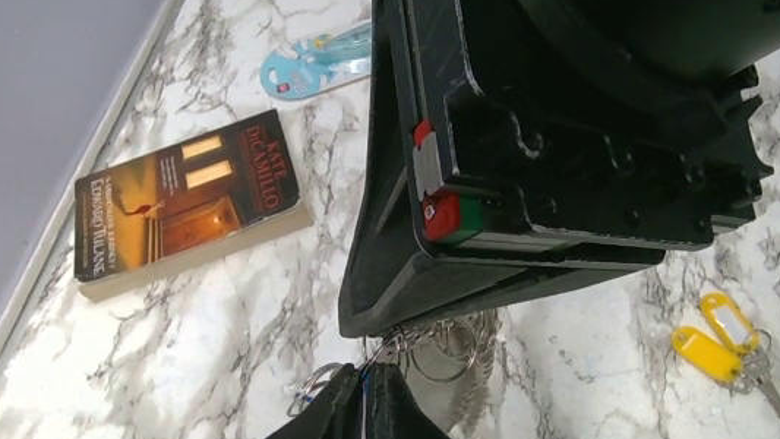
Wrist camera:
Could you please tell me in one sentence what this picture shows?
It shows a marble-patterned surface with a paperback book, a light blue packaged item, some metal rings or wires and keys with yellow tags, partly blocked by a large black device.
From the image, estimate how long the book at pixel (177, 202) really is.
19.6 cm.
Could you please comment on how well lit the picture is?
The surface is brightly lit, while the black device looks quite dark.
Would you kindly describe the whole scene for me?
A large black mechanical device fills much of the upper middle and right of the view, above a white surface with grey marble veining. A paperback by Kate DiCamillo lies on the left, with a light blue packaged item near the top and keys with yellow tags on the right. Tangled metal rings or wires sit near the dark gripper tips at the bottom, and a plain grey area runs along the left edge.
